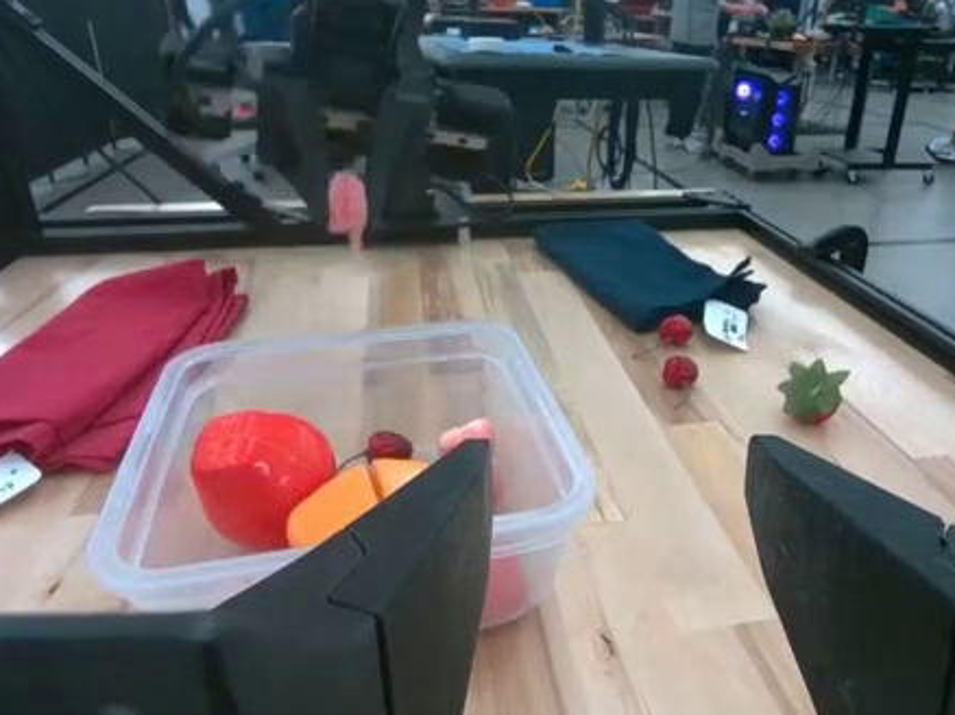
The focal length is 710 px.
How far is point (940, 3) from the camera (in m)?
3.841
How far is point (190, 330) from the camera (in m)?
0.509
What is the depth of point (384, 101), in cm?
38.2
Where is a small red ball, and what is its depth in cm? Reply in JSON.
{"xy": [679, 369], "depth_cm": 46.1}
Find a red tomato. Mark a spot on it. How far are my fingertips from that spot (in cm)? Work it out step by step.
Where the fingertips would meet: at (623, 461), depth ≈ 10.9 cm
Red tomato: at (262, 454), depth ≈ 29.6 cm
Ahead = object depth − fingertip depth = 29.6 − 10.9 = 18.7 cm
Right of the fingertips ≈ -13.3 cm
Down from the fingertips ≈ 2.9 cm
Distance = √(ahead² + right² + down²) = √(18.7² + (-13.3)² + 2.9²) = 23.1 cm
